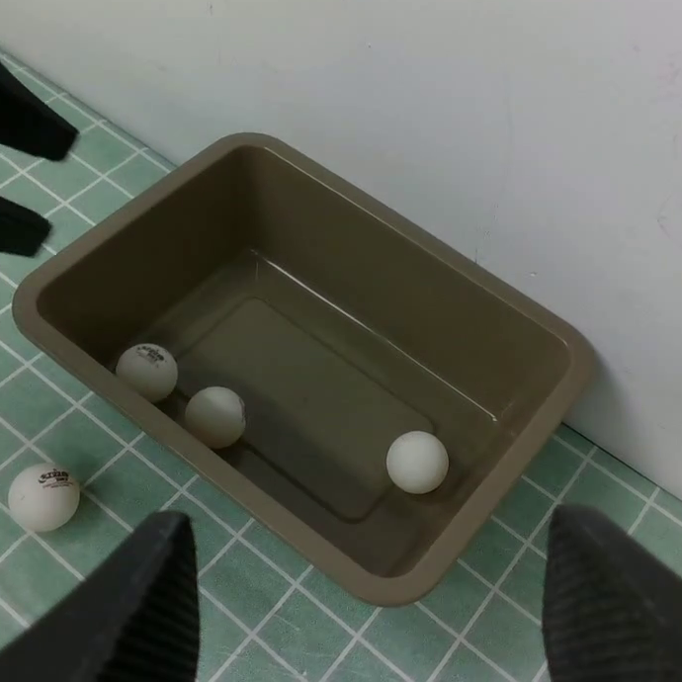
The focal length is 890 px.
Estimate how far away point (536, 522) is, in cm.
58.9
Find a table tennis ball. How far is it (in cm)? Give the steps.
Pixel: (415, 456)
Opposite edges: (386, 462), (448, 462)
Span in pixels = 448 − 386 = 62 px
Actual span ≈ 3.9 cm
Distance = focal length × actual span ÷ span in pixels = 890 × 3.9 ÷ 62 = 56.0 cm
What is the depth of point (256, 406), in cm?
61.4
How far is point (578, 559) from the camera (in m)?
0.103
